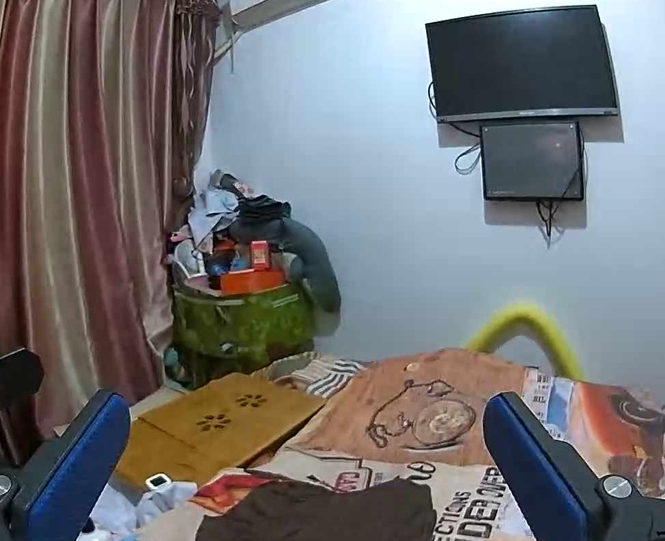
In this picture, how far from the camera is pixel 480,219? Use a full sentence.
Measured from the camera, pixel 480,219 is 4.9 ft away.

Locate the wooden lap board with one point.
215,429

